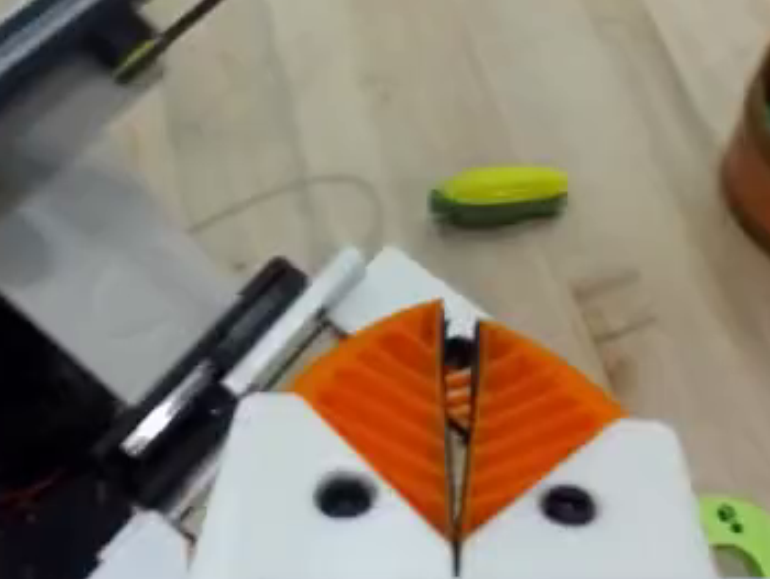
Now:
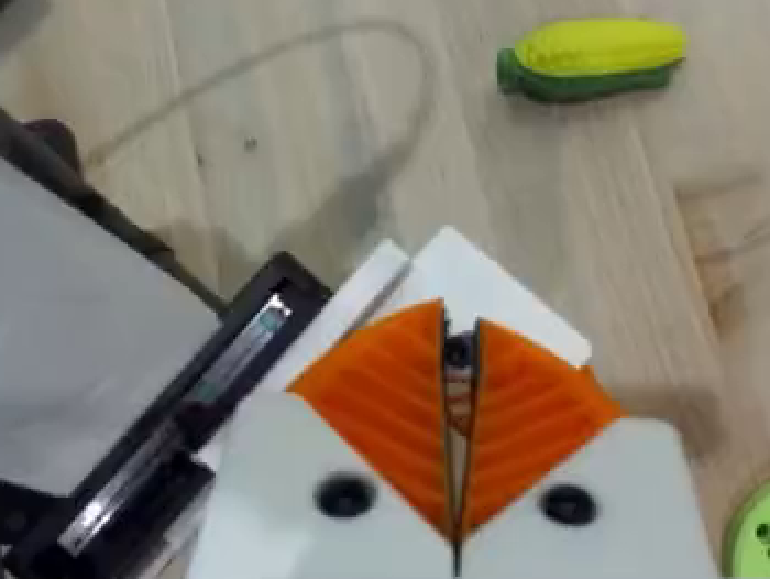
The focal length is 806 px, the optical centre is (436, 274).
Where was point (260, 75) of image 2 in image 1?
[247, 217]
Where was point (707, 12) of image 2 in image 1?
[583, 164]
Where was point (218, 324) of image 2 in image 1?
[238, 297]
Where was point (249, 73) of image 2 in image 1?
[239, 216]
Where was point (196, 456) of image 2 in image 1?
[218, 384]
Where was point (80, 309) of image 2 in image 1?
[157, 260]
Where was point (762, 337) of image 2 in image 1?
[648, 398]
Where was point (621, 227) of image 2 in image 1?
[531, 318]
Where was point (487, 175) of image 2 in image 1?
hidden
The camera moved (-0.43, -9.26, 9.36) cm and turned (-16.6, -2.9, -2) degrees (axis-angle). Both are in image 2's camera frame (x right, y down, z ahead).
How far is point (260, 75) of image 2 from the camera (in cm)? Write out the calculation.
Same point in image 1: (247, 217)
Lens distortion: small
Corrected for the turn = (247, 217) rotated by (16.6, 2.9, 2) degrees = (285, -34)
Disparity in y = -34 - 75 = -109 px
Pixels from centre = -34 - 274 = -308 px
Depth = (focal length · move down - pixels from centre · move ahead) / disparity = (806 · (-9.26) - (-308) · 9.36) / (-109) = (-7463.56 - (-2882.88)) / (-109) = -4580.68 / (-109) = 42.0 cm
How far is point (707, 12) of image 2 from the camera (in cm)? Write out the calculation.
Same point in image 1: (583, 164)
Lens distortion: small
Corrected for the turn = (583, 164) rotated by (16.6, 2.9, 2) degrees = (649, -87)
Disparity in y = -87 - 12 = -99 px
Pixels from centre = -87 - 274 = -361 px
Depth = (focal length · move down - pixels from centre · move ahead) / disparity = (806 · (-9.26) - (-361) · 9.36) / (-99) = (-7463.56 - (-3378.96)) / (-99) = -4084.6 / (-99) = 41.3 cm
